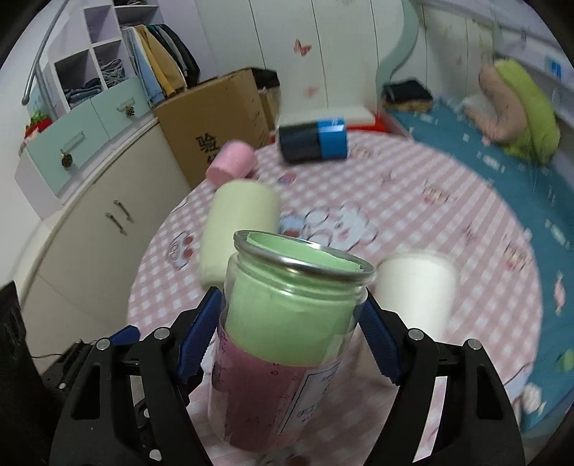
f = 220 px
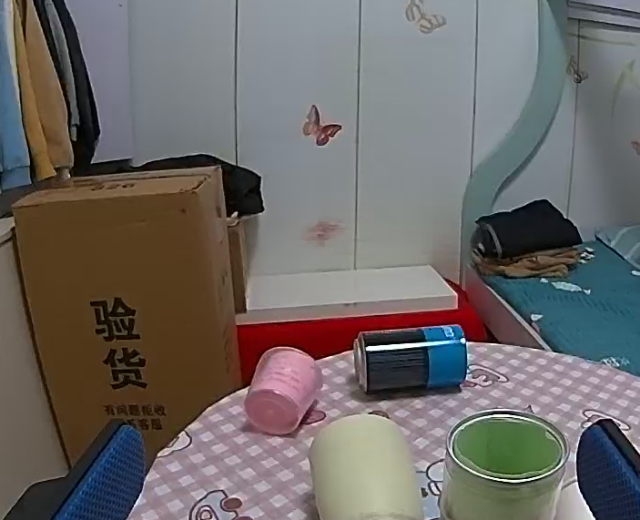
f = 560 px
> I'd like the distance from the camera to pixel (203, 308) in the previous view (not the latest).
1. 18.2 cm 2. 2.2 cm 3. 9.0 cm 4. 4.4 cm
3. 9.0 cm
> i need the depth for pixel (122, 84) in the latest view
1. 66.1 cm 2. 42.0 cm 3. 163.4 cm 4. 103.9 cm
3. 163.4 cm
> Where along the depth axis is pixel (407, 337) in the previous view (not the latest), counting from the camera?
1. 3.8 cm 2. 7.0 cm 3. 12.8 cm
2. 7.0 cm
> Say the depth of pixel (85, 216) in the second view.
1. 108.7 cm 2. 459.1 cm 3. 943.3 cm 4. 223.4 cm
1. 108.7 cm
